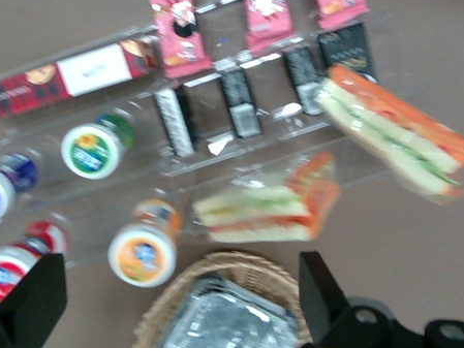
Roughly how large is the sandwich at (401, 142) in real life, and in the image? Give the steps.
Physical size ≈ 13.7 cm
Opposite edges: (319, 92), (455, 174)
Size in pixels = √((455 - 319)² + (174 - 92)²) = 159 px
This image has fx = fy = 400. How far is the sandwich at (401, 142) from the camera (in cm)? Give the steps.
Depth = focal length · physical size / size in pixels = 400 · 13.7 / 159 = 34.5 cm
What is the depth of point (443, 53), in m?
0.532
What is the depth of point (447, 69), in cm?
53.5
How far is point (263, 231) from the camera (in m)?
0.349
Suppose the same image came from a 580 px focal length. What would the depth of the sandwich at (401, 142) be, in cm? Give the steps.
Depth = focal length · physical size / size in pixels = 580 · 13.7 / 159 = 50.0 cm
